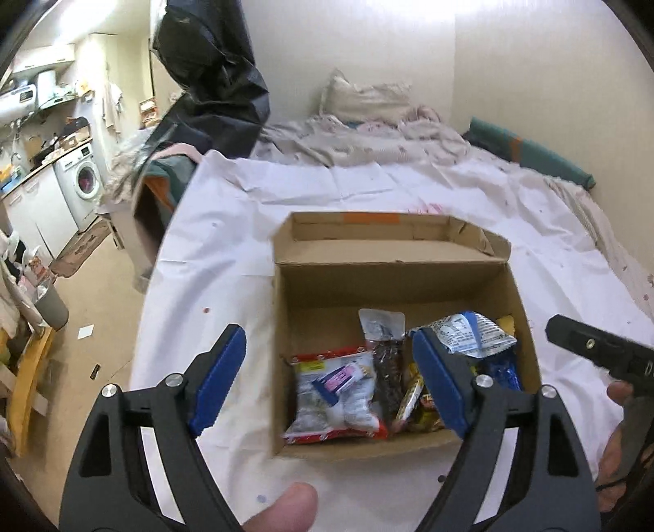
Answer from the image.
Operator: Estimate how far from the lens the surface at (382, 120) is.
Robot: Somewhere near 1.375 metres.
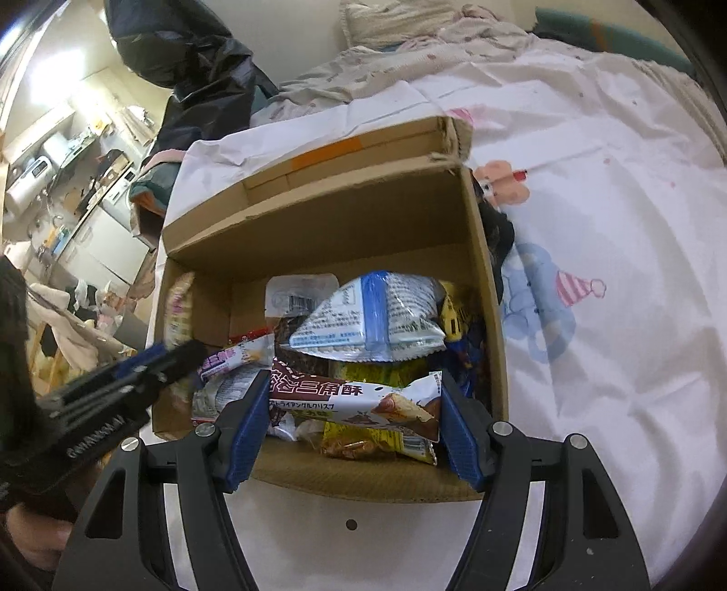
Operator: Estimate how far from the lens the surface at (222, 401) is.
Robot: Somewhere near 0.210 metres.
